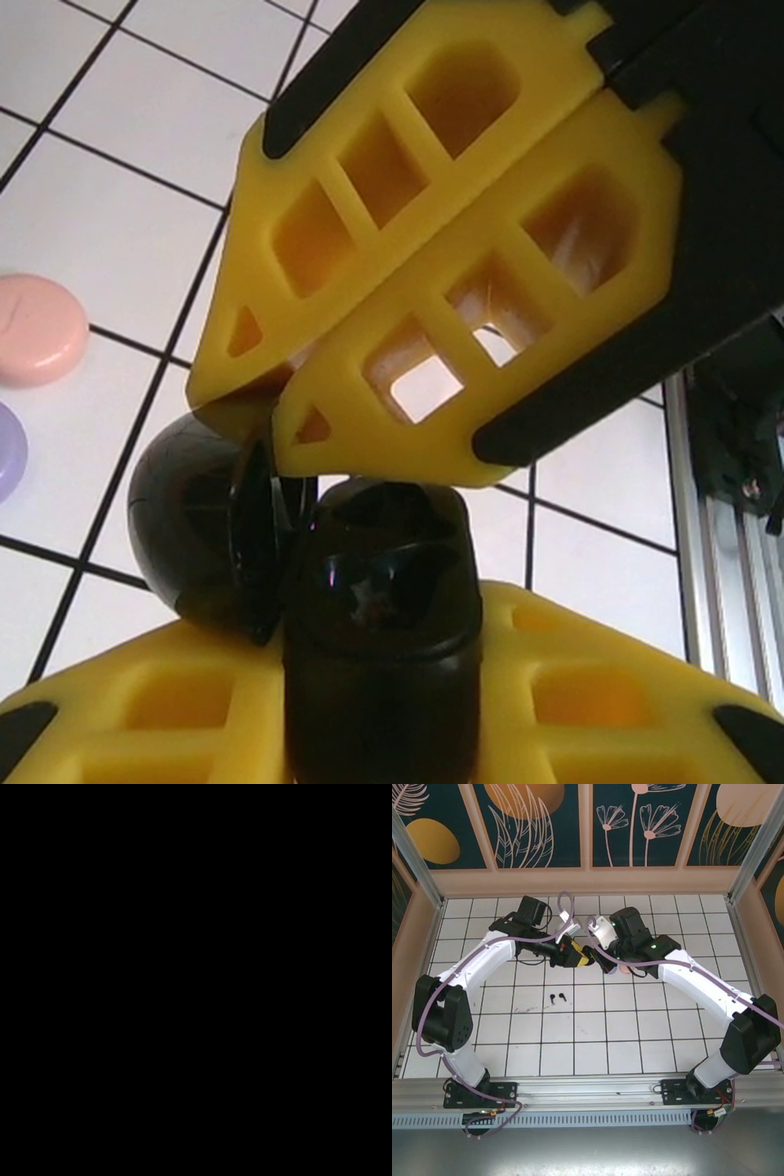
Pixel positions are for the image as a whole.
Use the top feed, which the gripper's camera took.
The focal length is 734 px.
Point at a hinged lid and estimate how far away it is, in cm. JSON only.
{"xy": [183, 530], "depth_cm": 7.0}
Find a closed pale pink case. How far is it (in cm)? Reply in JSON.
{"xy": [29, 328], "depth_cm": 29.1}
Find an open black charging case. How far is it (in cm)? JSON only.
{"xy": [377, 595], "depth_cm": 8.1}
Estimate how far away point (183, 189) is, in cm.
38.8
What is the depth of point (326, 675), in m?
0.07
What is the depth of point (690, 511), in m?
0.43
